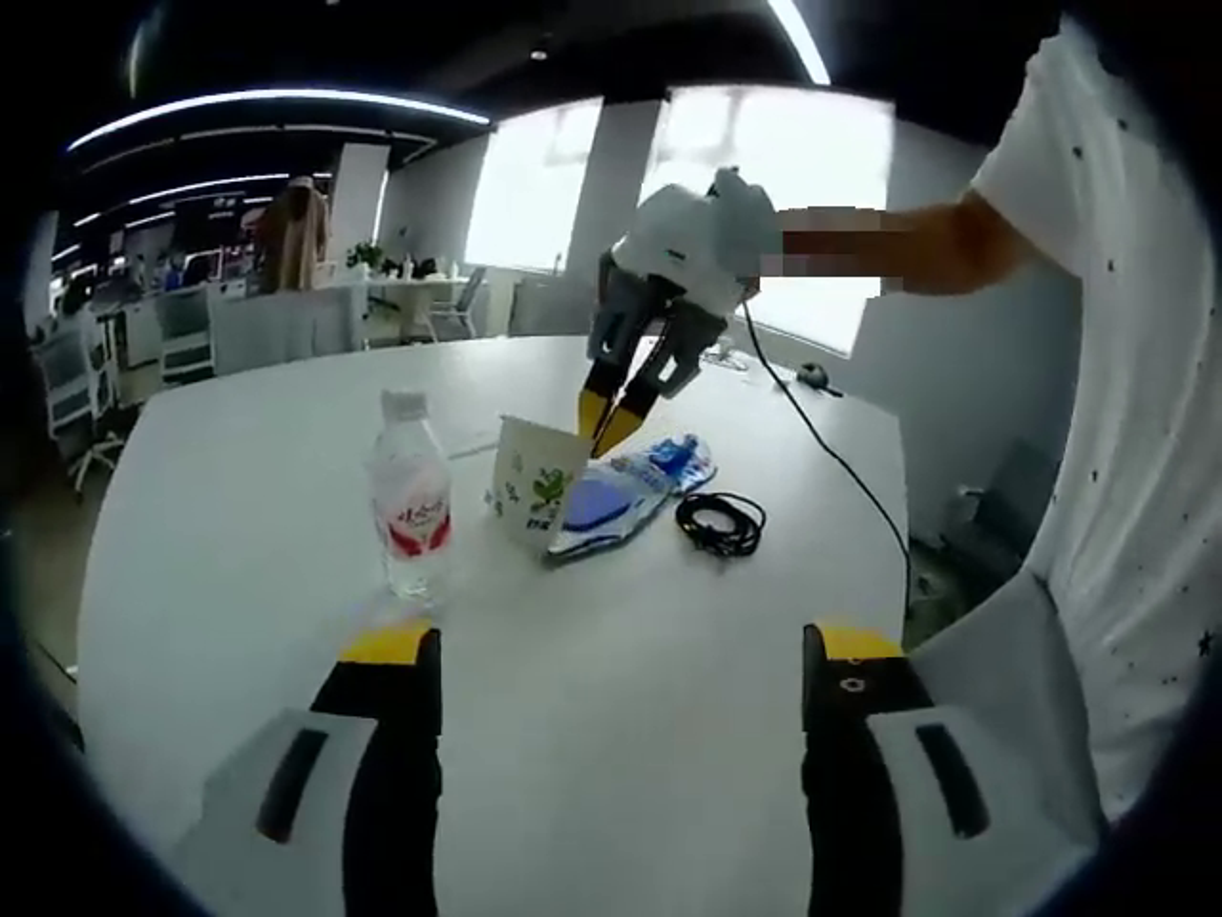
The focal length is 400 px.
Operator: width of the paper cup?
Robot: Roughly 51 millimetres.
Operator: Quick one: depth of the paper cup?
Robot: Roughly 259 millimetres.
